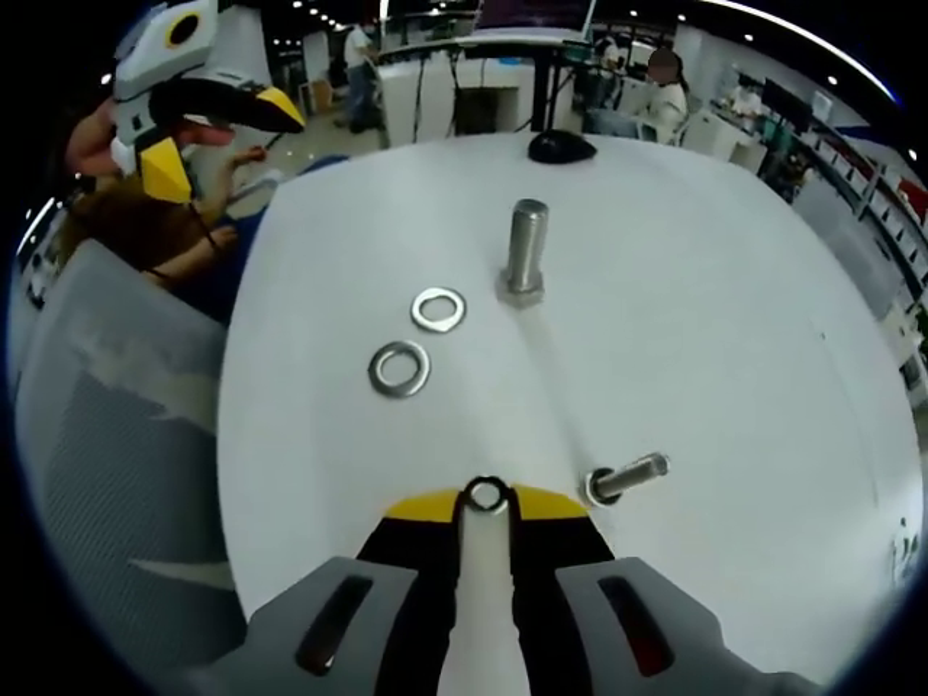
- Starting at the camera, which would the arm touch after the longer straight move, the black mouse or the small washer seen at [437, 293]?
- The black mouse
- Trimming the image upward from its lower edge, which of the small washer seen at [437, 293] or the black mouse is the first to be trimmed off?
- The small washer
